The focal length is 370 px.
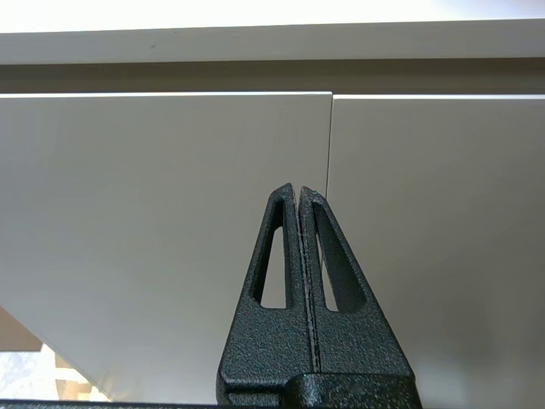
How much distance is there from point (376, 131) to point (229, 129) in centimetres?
11.5

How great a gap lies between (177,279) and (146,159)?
18.6cm

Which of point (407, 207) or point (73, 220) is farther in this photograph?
point (73, 220)

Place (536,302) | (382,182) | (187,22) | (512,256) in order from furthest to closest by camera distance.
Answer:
(536,302) > (512,256) > (382,182) > (187,22)

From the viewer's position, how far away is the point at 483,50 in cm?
24.4

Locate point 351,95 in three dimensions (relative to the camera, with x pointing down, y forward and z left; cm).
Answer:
(-8.0, 27.1, -5.7)

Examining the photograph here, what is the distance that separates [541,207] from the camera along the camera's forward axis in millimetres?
318

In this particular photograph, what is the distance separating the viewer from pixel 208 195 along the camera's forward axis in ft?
1.150

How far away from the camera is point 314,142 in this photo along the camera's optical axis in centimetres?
29.7

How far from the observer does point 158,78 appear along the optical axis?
28.0 cm

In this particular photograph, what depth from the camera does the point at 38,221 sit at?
15.98 inches

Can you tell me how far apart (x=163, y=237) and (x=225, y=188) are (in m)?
0.110

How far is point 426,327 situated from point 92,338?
1.706 feet

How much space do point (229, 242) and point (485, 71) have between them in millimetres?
272

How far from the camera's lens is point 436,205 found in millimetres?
327

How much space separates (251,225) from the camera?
0.371 metres

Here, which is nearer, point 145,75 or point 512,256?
point 145,75

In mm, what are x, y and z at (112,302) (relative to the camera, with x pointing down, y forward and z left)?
(138, 513, 227)

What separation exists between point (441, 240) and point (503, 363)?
0.292m

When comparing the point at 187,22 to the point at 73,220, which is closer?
the point at 187,22

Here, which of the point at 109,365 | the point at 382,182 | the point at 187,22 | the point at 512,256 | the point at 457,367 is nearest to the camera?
the point at 187,22

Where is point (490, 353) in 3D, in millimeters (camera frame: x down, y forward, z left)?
(201, 496, -296)

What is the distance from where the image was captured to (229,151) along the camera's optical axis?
12.28 inches
